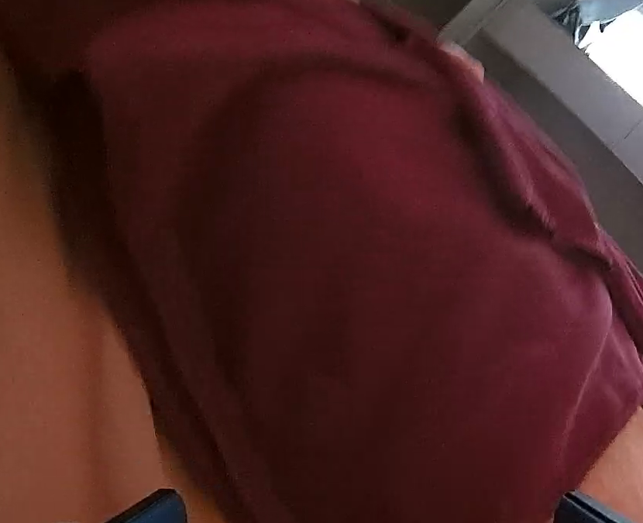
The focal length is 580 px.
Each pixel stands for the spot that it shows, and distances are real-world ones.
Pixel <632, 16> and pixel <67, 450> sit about two hundred ninety centimetres from each other.
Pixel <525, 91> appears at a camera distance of two hundred thirty-three centimetres.
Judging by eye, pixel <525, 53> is one hundred ninety-four centimetres from the camera.
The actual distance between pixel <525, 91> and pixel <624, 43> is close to sixty-one centimetres.
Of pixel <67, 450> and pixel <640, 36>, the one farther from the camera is pixel <640, 36>.
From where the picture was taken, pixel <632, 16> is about two hundred twenty-seven centimetres away.
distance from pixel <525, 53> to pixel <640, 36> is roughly eighty-six centimetres
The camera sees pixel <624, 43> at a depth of two hundred thirty-one centimetres.
